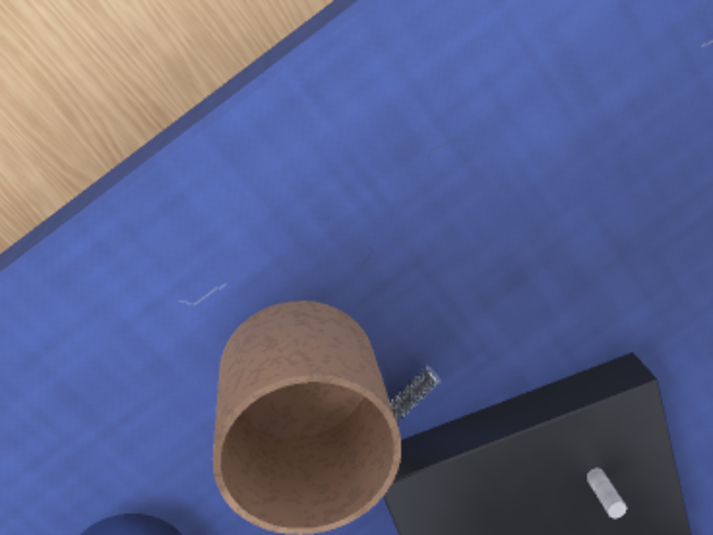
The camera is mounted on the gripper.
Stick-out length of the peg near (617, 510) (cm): 1.4
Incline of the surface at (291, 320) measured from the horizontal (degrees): 89
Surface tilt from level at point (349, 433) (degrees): 89
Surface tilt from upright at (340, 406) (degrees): 89
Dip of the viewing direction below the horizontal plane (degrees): 66
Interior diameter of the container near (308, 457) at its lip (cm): 3.7
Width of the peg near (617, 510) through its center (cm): 0.5
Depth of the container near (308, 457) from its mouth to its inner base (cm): 3.5
